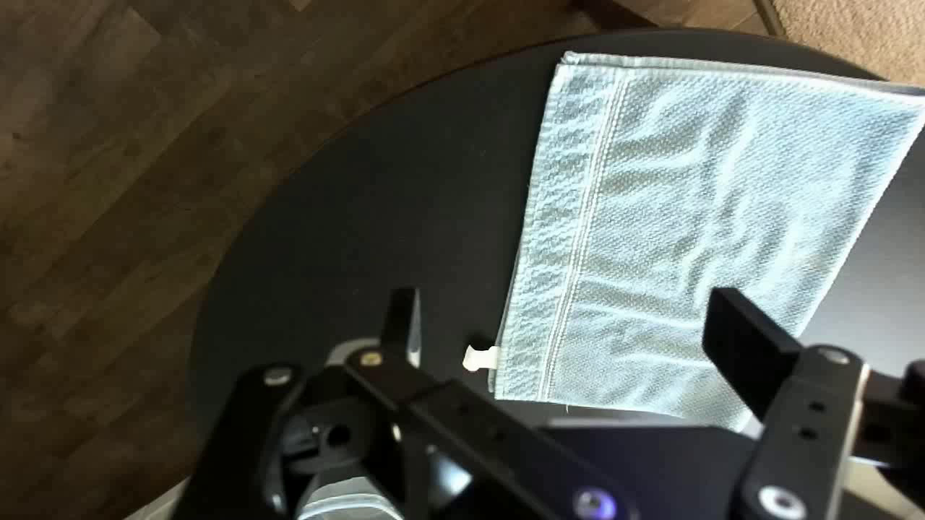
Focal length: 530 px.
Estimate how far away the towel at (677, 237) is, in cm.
56.7
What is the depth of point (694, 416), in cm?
67.4
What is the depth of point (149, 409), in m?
1.752
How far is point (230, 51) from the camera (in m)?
1.162
